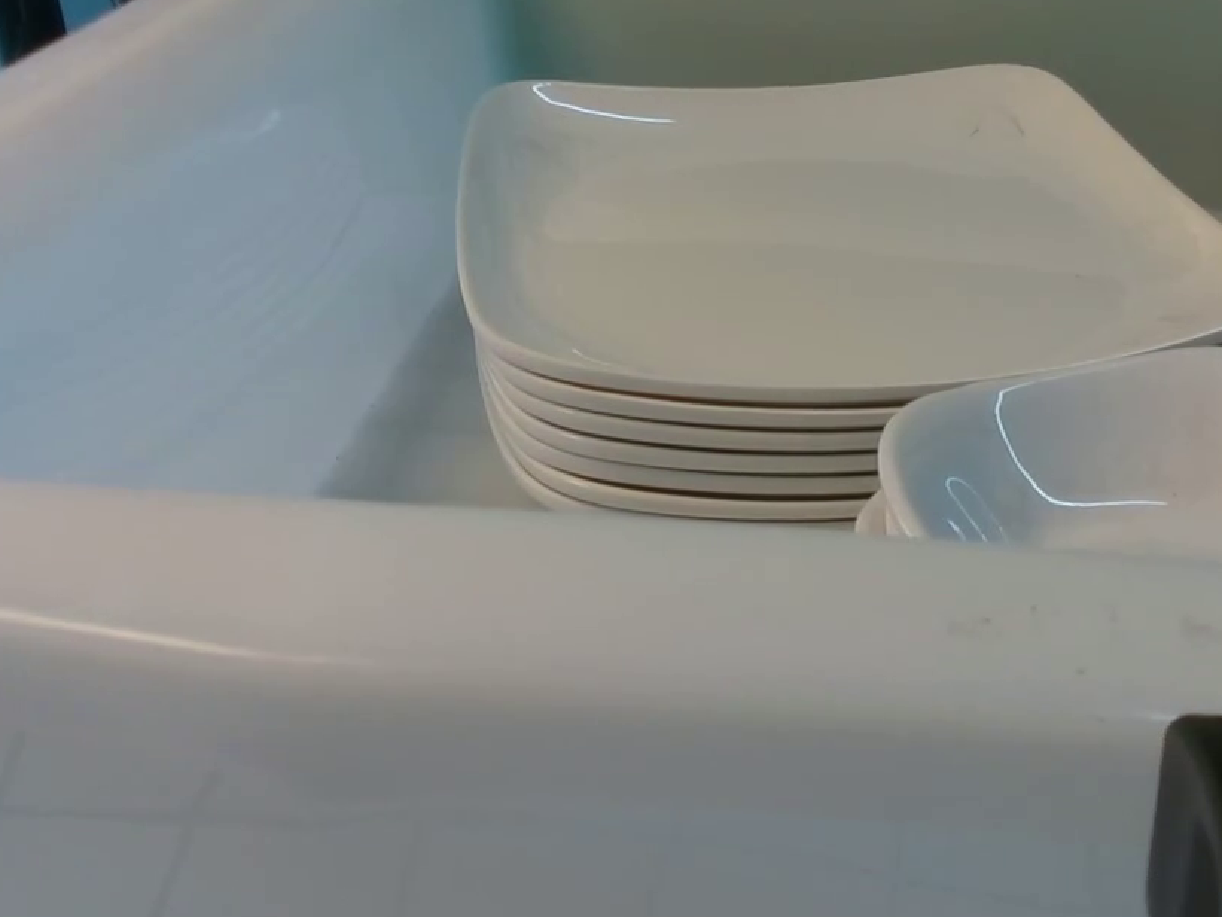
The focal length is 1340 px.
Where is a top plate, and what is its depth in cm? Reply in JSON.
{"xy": [880, 240], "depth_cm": 45.6}
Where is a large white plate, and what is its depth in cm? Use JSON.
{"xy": [715, 486], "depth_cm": 35.5}
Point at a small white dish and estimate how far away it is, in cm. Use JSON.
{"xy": [1212, 453], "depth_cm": 31.3}
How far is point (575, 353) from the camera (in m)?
0.378
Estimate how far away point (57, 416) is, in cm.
29.7
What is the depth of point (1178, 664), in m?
0.127
